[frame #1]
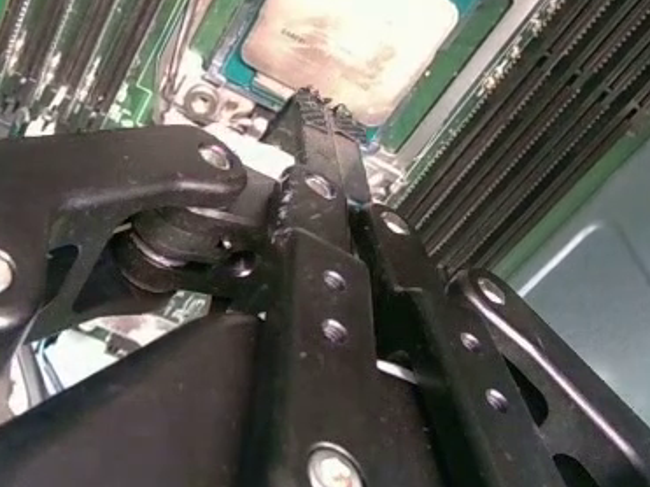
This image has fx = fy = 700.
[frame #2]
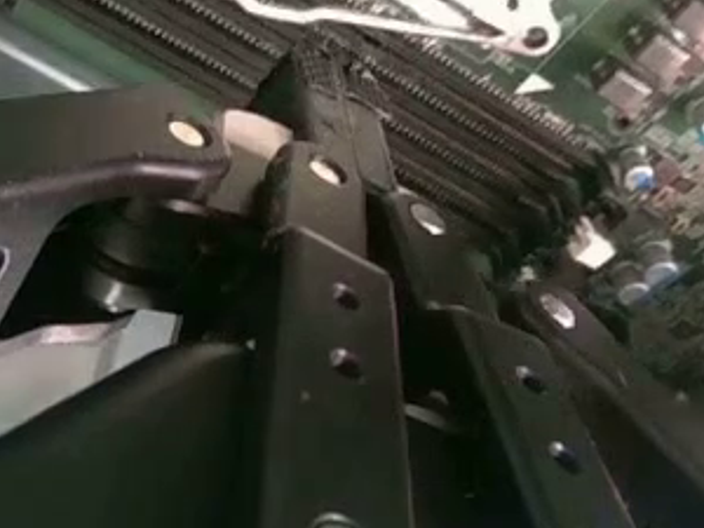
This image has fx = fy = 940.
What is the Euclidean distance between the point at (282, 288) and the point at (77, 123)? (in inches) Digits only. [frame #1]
4.5
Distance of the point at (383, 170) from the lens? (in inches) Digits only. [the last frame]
5.2
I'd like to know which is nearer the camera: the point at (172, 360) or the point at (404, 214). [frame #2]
point at (172, 360)
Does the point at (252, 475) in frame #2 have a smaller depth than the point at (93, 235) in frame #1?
Yep
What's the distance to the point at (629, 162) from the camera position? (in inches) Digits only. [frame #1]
8.0
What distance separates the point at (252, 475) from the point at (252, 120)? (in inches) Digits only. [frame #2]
2.7
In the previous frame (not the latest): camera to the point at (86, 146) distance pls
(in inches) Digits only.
3.7
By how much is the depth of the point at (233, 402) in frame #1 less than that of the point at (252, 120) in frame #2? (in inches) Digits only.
2.2
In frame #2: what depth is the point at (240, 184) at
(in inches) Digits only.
4.6
